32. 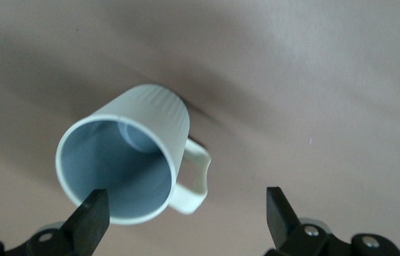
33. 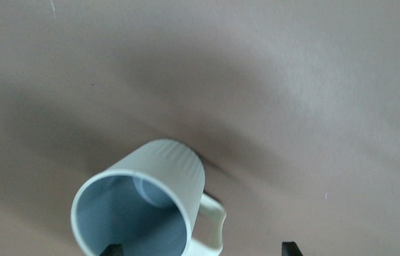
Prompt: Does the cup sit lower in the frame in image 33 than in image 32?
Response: Yes

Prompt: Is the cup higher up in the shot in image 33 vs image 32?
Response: No

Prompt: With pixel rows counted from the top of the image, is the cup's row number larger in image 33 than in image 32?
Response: Yes

